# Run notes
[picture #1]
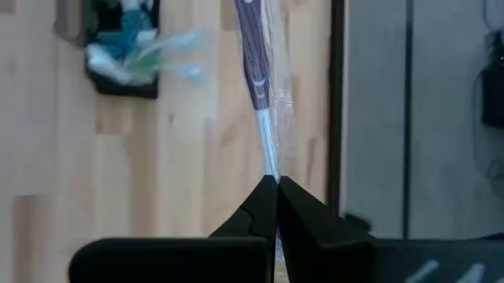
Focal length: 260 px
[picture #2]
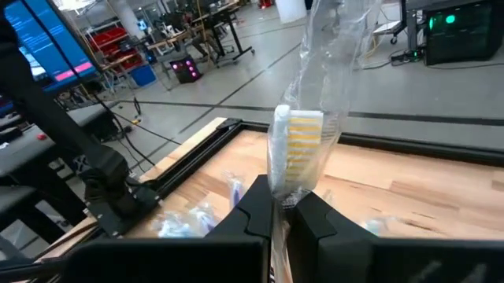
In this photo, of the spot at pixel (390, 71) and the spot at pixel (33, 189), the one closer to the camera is the spot at pixel (33, 189).
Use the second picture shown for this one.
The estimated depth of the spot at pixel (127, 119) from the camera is 169.0 inches.
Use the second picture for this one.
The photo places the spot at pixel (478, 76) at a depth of 81.9 inches.
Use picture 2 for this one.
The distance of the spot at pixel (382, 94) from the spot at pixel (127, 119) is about 151.2 inches.
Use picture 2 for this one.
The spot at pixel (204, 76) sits 199.8 inches from the camera.
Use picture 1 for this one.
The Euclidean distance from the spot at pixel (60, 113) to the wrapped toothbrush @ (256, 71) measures 13.1 inches.
